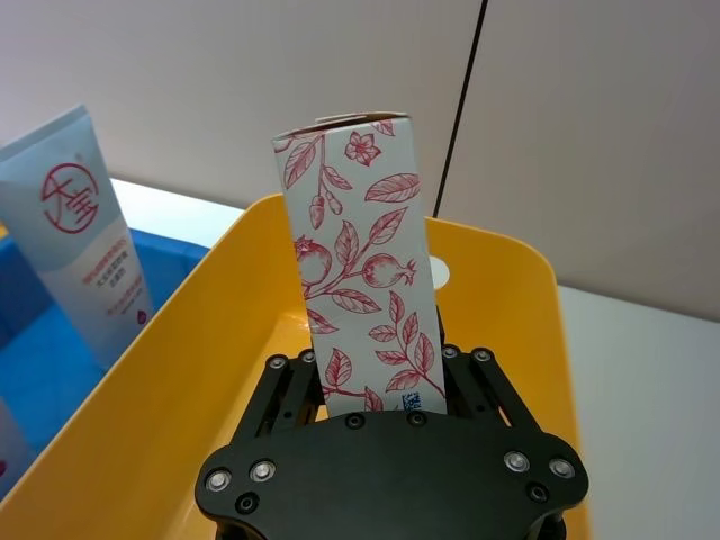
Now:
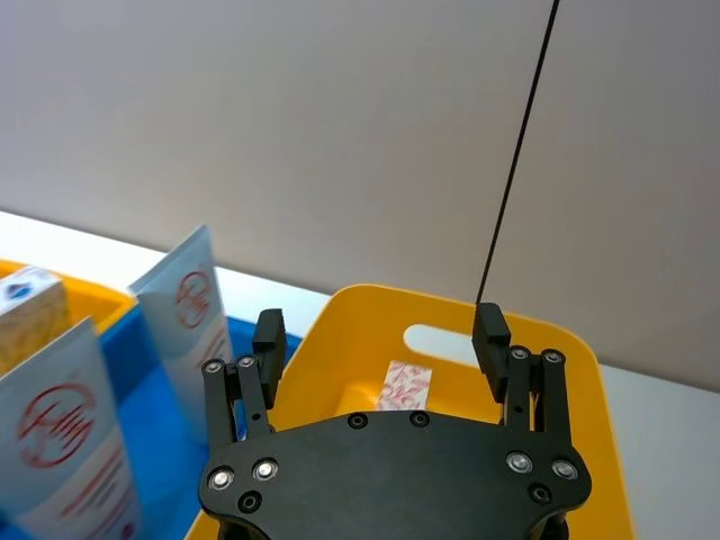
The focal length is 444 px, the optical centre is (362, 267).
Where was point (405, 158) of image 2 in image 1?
[348, 48]
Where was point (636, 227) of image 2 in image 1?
[606, 127]
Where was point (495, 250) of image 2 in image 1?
[452, 159]
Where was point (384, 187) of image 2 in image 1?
[326, 87]
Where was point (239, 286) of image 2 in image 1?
[174, 210]
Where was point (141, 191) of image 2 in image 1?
[54, 102]
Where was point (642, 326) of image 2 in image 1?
[609, 243]
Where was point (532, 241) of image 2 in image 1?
[492, 147]
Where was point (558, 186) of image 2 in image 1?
[521, 78]
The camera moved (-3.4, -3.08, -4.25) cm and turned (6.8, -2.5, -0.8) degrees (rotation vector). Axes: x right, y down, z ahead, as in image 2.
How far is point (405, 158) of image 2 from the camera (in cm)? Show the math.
Match in image 1: (348, 48)
Lens distortion: small
Corrected for the turn = (348, 48) rotated by (-6.8, 2.5, 0.8) degrees = (370, 110)
Disparity in y = 110 - 158 = -48 px
Pixels from centre = 110 - 267 = -157 px
Depth = (focal length * move down - pixels from centre * move ahead) / disparity = (444 * (-3.08) - (-157) * (-4.25)) / (-48) = (-1367.52 - 667.25) / (-48) = -2034.77 / (-48) = 42.4 cm
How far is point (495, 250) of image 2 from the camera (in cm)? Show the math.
Match in image 1: (452, 159)
Lens distortion: small
Corrected for the turn = (452, 159) rotated by (-6.8, 2.5, 0.8) degrees = (471, 214)
Disparity in y = 214 - 250 = -36 px
Pixels from centre = 214 - 267 = -53 px
Depth = (focal length * move down - pixels from centre * move ahead) / disparity = (444 * (-3.08) - (-53) * (-4.25)) / (-36) = (-1367.52 - 225.25) / (-36) = -1592.77 / (-36) = 44.2 cm
